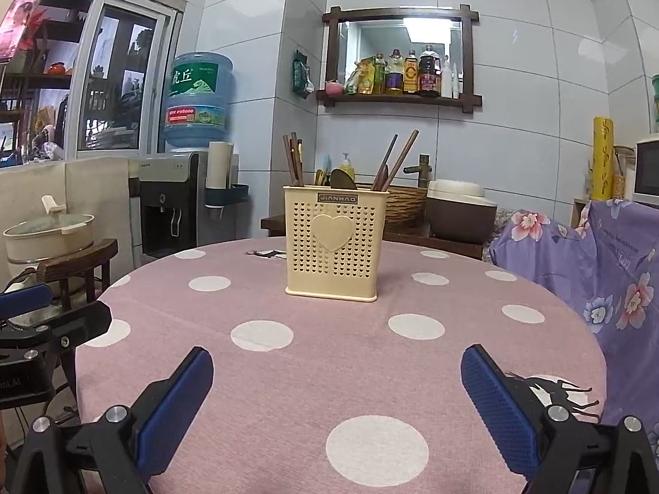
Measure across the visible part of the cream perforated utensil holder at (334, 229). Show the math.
Real size ≈ 12.9 cm
Edges: (286, 238), (380, 247)
Apparent size = √((380 - 286)² + (247 - 238)²) = 94 px
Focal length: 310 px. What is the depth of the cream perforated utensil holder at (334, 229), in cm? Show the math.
Depth = focal length · real size / apparent size = 310 · 12.9 / 94 = 42.5 cm
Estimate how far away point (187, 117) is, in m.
0.965
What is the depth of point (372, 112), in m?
1.351
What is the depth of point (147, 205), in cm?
106.0
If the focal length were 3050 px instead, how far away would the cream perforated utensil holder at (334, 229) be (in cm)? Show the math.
Depth = focal length · real size / apparent size = 3050 · 12.9 / 94 = 418.6 cm
